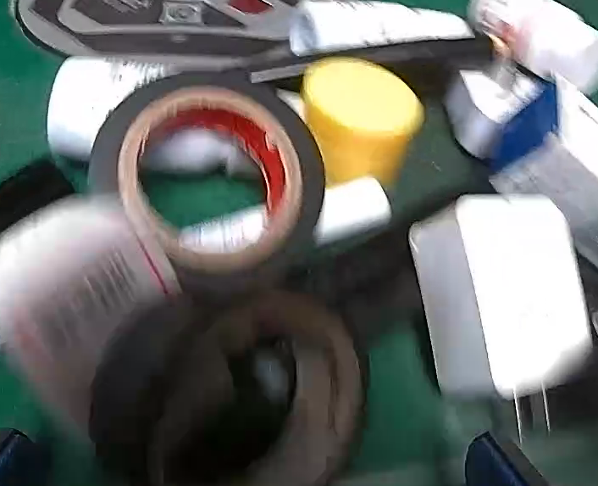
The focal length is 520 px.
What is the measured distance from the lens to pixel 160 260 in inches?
4.14

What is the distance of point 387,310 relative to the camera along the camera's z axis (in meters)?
0.14

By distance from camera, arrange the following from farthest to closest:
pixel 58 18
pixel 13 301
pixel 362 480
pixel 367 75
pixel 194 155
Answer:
pixel 58 18 → pixel 367 75 → pixel 194 155 → pixel 362 480 → pixel 13 301

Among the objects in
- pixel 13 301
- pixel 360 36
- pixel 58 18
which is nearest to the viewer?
pixel 13 301

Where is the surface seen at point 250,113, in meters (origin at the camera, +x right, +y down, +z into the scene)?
(-0.013, -0.035, 0.135)

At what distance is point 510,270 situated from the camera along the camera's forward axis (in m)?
0.13

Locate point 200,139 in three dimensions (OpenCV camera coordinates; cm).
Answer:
(-2.8, -3.0, 14.4)

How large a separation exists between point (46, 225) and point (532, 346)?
11.8cm

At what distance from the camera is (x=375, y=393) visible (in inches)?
5.41

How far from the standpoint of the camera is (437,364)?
0.444ft

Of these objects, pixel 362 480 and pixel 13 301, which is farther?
pixel 362 480

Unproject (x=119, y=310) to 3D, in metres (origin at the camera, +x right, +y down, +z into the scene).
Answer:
(-0.035, 0.013, 0.097)

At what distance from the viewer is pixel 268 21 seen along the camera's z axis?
24.1cm

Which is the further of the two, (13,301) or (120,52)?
(120,52)

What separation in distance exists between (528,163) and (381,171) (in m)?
0.05

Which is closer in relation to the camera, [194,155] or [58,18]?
[194,155]

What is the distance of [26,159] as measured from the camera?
0.540 feet

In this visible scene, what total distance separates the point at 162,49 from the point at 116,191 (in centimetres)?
12.4

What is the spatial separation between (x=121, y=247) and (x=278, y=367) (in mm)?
45

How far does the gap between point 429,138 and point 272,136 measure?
95 mm

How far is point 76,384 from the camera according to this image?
0.298 ft

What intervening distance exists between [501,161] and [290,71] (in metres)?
0.08

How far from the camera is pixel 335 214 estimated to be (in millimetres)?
155
